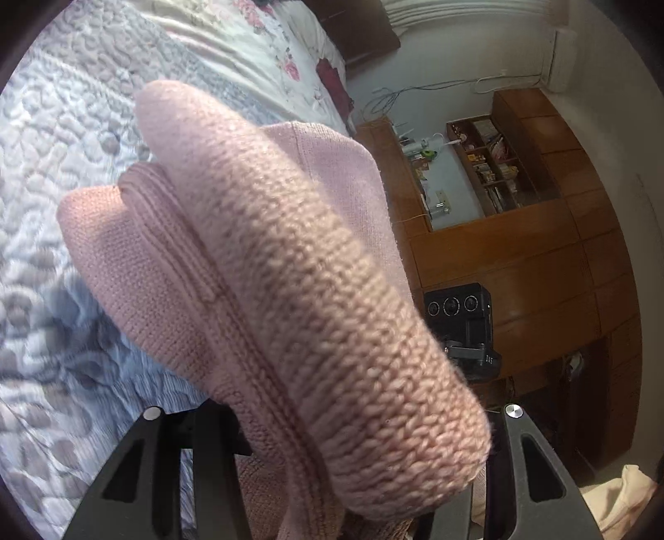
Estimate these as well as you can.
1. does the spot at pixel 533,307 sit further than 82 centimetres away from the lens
Yep
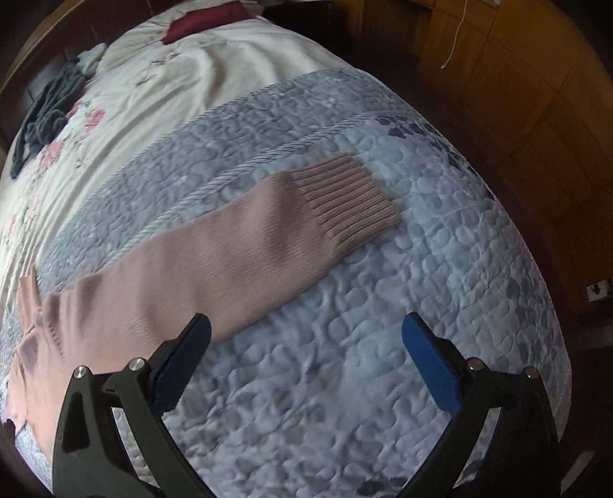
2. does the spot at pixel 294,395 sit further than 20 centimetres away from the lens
Nope
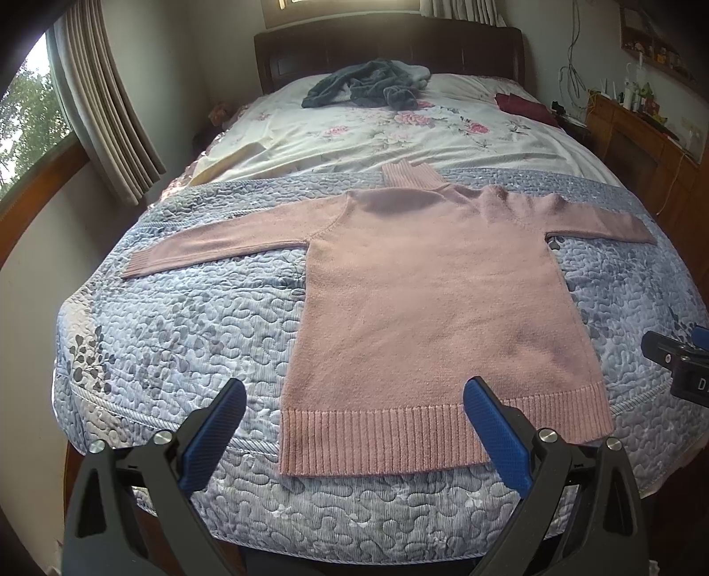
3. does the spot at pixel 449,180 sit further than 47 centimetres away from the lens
Yep
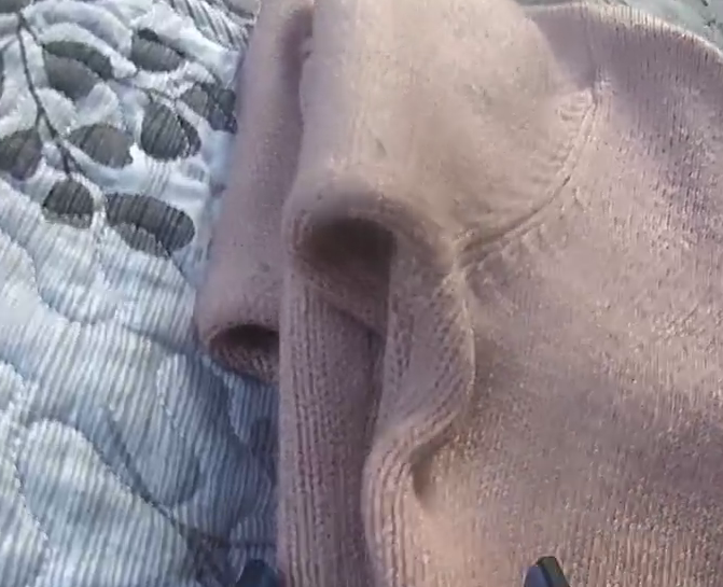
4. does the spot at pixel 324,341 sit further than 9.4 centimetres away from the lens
Yep
